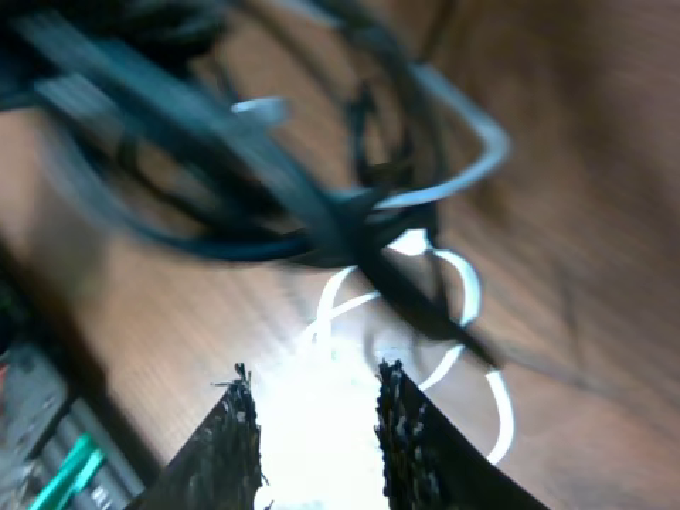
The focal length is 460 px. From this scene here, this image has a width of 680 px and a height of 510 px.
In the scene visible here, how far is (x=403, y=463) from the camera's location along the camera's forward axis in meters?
0.07

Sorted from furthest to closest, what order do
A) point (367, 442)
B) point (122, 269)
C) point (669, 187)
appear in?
point (122, 269), point (367, 442), point (669, 187)

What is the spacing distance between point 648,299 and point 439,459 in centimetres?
19.0

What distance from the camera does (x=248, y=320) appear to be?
277 mm

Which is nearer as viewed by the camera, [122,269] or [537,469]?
[537,469]

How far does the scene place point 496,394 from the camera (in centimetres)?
22.6

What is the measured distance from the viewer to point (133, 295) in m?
0.31

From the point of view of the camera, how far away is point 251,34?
1.011 feet

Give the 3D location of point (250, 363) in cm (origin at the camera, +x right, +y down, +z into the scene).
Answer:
(-5.4, 6.5, 27.3)

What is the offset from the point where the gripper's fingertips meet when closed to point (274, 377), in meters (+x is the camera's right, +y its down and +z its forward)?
(-0.031, 0.037, 0.171)

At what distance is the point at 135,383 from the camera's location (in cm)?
30.0

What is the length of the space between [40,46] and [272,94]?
246 millimetres

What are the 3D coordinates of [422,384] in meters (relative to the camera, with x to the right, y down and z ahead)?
(0.041, 0.066, 0.238)

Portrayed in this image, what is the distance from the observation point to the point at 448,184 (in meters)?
0.25

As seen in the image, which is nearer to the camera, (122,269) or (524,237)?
(524,237)

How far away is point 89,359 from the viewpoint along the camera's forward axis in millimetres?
316

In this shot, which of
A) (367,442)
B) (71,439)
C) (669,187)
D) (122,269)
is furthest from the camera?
(122,269)

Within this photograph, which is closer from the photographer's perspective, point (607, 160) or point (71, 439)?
point (607, 160)

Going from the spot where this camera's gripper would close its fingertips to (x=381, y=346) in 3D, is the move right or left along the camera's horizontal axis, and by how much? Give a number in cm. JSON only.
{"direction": "right", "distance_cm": 3.0}

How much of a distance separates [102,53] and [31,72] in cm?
1.0

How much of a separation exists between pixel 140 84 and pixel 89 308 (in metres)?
0.30

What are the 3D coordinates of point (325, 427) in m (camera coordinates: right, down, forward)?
(-0.009, 0.094, 0.251)

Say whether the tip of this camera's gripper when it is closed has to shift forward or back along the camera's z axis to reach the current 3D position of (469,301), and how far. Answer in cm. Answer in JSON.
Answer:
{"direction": "forward", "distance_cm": 14.2}

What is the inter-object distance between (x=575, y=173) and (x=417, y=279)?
0.09 meters

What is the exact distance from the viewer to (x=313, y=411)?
0.26 m

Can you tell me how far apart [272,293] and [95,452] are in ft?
0.50

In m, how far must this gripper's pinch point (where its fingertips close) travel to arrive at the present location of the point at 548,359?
0.16
